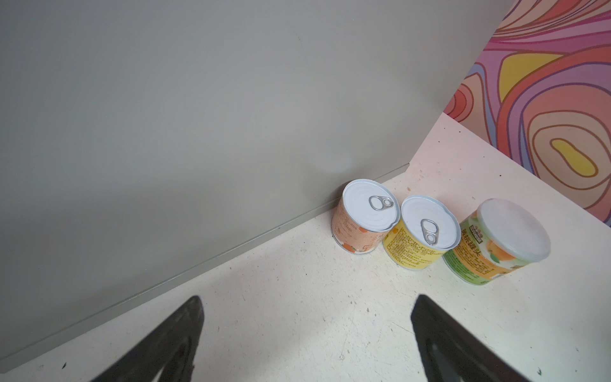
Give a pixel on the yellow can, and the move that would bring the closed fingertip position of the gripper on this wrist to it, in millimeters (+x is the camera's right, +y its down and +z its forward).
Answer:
(420, 237), offset (134, 5, 158)

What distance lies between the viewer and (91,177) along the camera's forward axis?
0.115 metres

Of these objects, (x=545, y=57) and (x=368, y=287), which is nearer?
(x=368, y=287)

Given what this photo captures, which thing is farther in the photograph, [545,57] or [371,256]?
[545,57]

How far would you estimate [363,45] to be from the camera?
157mm

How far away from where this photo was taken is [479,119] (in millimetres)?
581

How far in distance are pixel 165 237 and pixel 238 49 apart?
14.9 cm

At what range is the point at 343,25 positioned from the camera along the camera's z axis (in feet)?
0.449

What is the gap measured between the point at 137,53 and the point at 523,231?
368mm

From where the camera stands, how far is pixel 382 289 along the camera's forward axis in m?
0.269

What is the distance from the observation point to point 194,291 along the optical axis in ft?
0.773

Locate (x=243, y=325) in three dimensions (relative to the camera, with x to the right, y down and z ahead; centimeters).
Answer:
(-6.7, 13.5, 22.4)

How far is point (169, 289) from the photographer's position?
0.233 m

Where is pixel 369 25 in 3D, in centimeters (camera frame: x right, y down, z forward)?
(4.3, -10.5, 14.8)

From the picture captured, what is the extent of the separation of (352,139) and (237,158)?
0.423 feet

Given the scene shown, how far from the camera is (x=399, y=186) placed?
0.387 metres

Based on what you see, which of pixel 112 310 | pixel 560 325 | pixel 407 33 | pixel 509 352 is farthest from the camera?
pixel 560 325

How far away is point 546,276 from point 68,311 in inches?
22.38
